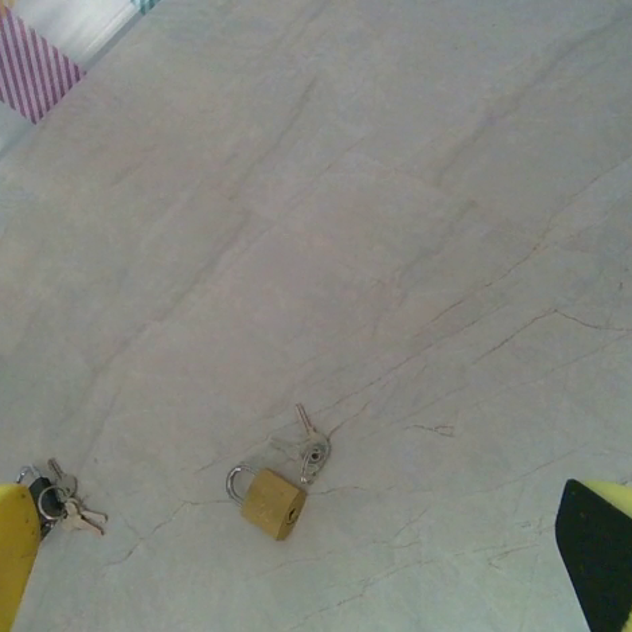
<question>What's the camera's distance to the brass padlock?
[a] 47.5 centimeters
[b] 23.8 centimeters</question>
<answer>[b] 23.8 centimeters</answer>
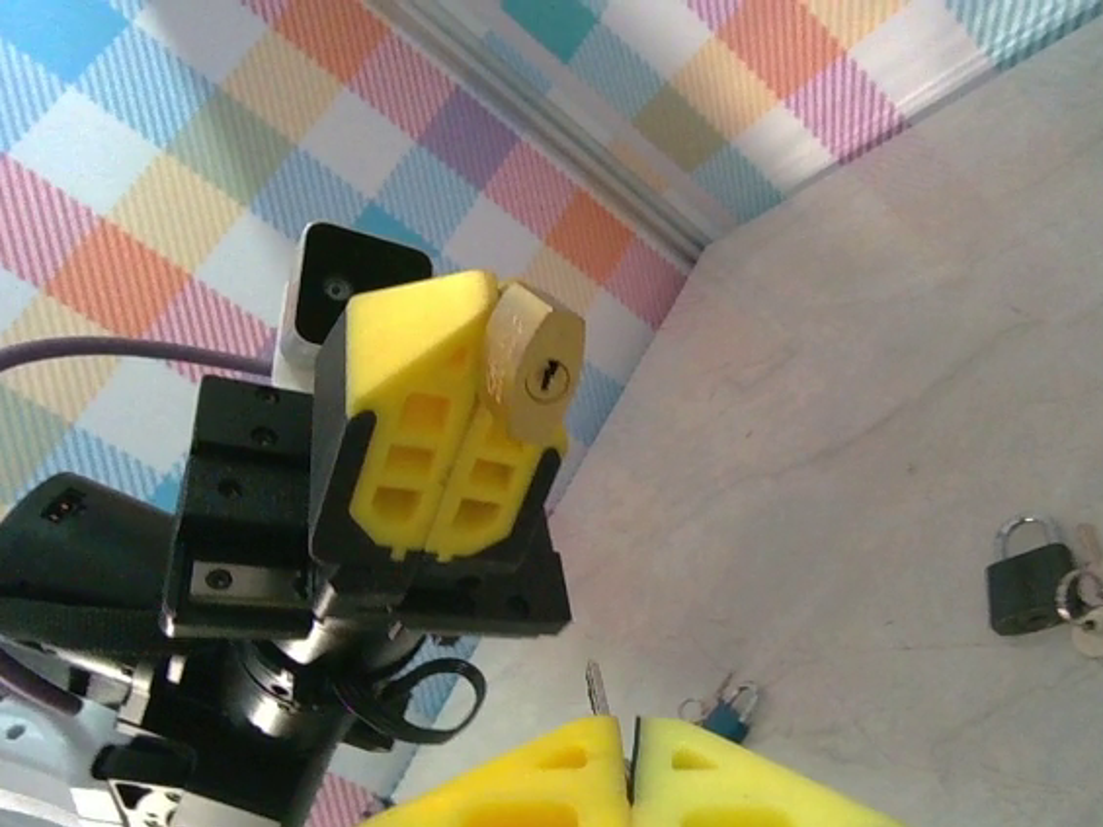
<question>What's the camera's distance to the dark padlock?
[a] 28.8 centimeters
[b] 19.8 centimeters</question>
<answer>[a] 28.8 centimeters</answer>
